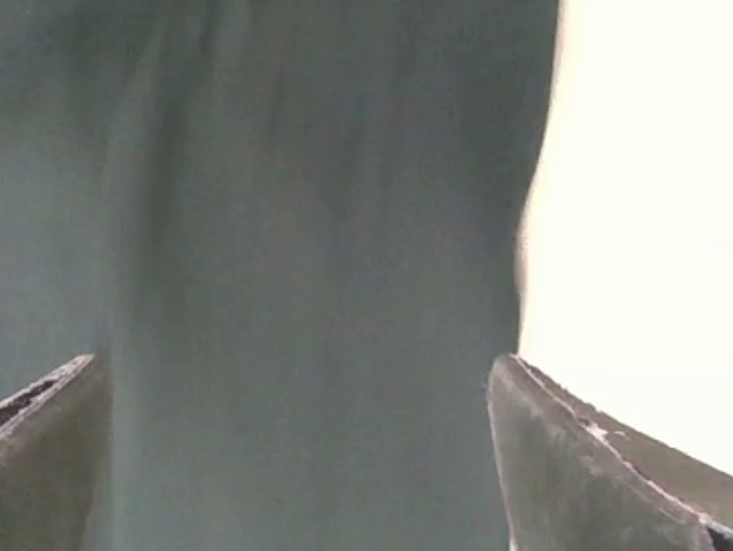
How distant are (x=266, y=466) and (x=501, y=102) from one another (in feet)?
0.481

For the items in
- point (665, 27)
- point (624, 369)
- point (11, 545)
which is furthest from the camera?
point (624, 369)

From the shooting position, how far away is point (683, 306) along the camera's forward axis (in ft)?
0.759

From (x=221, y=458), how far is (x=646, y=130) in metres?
0.175

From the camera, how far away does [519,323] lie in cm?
24.4

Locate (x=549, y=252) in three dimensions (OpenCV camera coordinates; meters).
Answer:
(0.053, -0.007, 0.235)

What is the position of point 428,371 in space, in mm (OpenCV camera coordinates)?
(19, 30, 247)

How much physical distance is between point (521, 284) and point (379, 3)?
0.299 ft

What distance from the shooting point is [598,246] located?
0.759ft

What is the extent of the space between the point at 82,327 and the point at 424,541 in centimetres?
13.9

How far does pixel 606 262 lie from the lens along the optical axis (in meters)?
0.232

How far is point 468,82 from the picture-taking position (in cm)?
21.7

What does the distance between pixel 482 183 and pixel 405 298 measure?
4.2 cm

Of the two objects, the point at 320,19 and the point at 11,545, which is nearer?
the point at 11,545

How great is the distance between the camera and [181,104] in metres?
0.233

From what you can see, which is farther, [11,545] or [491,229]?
[491,229]

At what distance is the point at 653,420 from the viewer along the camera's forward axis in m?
0.244

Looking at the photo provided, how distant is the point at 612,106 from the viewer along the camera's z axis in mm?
218

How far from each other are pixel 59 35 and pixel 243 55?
63 mm

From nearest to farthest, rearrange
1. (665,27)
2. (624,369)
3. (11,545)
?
(11,545) → (665,27) → (624,369)

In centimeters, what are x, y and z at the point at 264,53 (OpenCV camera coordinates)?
(-2.9, -6.3, 22.4)

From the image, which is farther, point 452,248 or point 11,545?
point 452,248

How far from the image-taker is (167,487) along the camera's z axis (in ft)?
0.940
